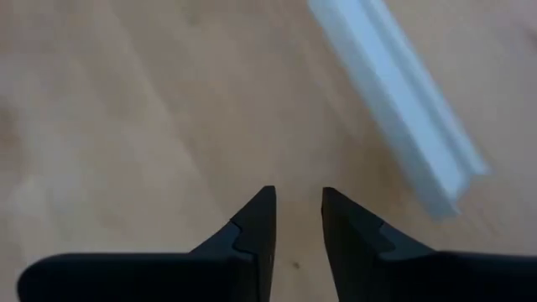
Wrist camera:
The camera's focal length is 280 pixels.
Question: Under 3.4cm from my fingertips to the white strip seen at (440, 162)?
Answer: nope

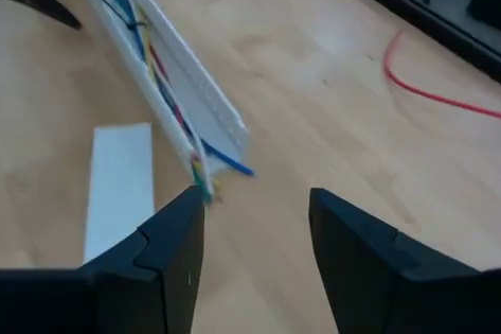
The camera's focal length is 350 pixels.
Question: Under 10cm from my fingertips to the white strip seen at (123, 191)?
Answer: nope

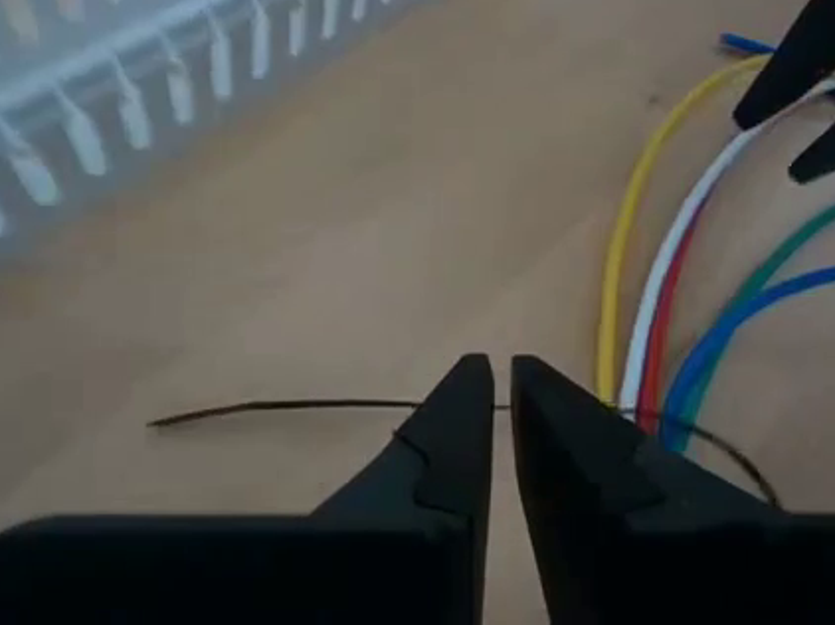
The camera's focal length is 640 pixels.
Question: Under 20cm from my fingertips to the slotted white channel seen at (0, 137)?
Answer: yep

